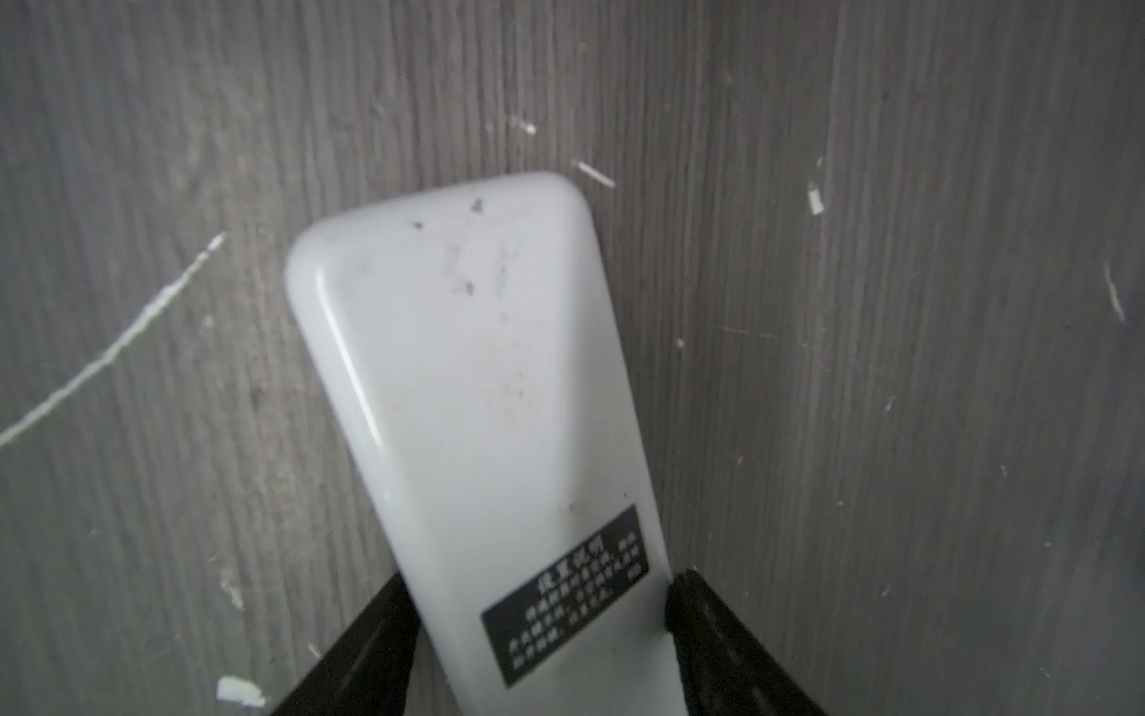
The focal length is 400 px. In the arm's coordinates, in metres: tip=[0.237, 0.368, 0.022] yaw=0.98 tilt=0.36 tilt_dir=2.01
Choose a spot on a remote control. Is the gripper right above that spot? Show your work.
Remote control: at (483, 385)
Going straight down, the gripper lands at: (544, 592)
Gap right in the picture ≈ -0.013 m
Gap up in the picture ≈ 0.052 m
Picture right, in the arm's axes = (cos(yaw), sin(yaw)) = (cos(0.98), sin(0.98)) = (0.557, 0.830)
Picture up, in the arm's axes = (-sin(yaw), cos(yaw)) = (-0.830, 0.557)
Move = gap right × picture right + gap up × picture up = -0.013 × (0.557, 0.830) + 0.052 × (-0.830, 0.557) = (-0.050, 0.018) m
New position = tip + move = (0.237, 0.368) + (-0.050, 0.018) = (0.187, 0.386) m
Distance to move = √((-0.050)² + 0.018²) = 0.053 m
Lined up (within 0.02 m)? 0.053 ≥ 0.02, so no
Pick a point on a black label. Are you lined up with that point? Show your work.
Black label: at (566, 594)
Going straight down, the gripper lands at: (544, 592)
Gap right in the picture ≈ 0.001 m
Gap up in the picture ≈ 0.013 m
Picture right, in the arm's axes = (cos(yaw), sin(yaw)) = (cos(0.98), sin(0.98)) = (0.557, 0.830)
Picture up, in the arm's axes = (-sin(yaw), cos(yaw)) = (-0.830, 0.557)
Move = gap right × picture right + gap up × picture up = 0.001 × (0.557, 0.830) + 0.013 × (-0.830, 0.557) = (-0.010, 0.008) m
New position = tip + move = (0.237, 0.368) + (-0.010, 0.008) = (0.227, 0.376) m
Distance to move = √((-0.010)² + 0.008²) = 0.013 m
Lined up (within 0.02 m)? 0.013 < 0.02, so yes
